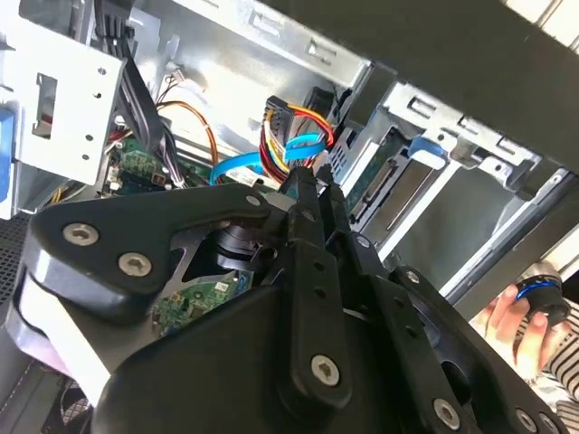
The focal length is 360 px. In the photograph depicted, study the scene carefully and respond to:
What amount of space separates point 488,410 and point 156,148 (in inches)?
8.65

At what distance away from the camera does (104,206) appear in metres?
0.079

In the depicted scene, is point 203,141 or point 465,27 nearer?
point 465,27

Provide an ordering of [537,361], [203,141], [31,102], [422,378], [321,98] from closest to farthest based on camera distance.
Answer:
[422,378] → [31,102] → [321,98] → [203,141] → [537,361]

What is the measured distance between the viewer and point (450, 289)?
0.205 m

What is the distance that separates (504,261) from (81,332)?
7.61 inches

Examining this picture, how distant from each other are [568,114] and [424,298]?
0.334ft

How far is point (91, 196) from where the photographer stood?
346 mm

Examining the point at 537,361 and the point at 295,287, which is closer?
the point at 295,287

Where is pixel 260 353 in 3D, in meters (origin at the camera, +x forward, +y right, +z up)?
(0.068, -0.005, -0.026)

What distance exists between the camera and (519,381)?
8.9 cm

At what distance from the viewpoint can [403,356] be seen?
75 millimetres

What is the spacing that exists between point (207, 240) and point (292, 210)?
0.030 meters

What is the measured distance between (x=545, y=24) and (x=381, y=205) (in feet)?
0.786

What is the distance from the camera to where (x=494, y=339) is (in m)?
0.423

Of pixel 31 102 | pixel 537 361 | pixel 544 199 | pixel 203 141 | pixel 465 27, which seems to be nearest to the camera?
pixel 465 27

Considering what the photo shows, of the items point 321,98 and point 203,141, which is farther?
point 203,141

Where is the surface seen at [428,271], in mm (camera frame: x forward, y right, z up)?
(258, 101, -41)

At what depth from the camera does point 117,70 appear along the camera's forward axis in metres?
0.139

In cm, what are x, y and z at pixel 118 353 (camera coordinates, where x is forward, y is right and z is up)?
(6.2, -2.9, -2.4)

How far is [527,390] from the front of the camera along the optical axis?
0.285 ft

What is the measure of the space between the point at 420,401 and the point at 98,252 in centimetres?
6.6

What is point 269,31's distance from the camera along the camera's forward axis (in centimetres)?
12.7
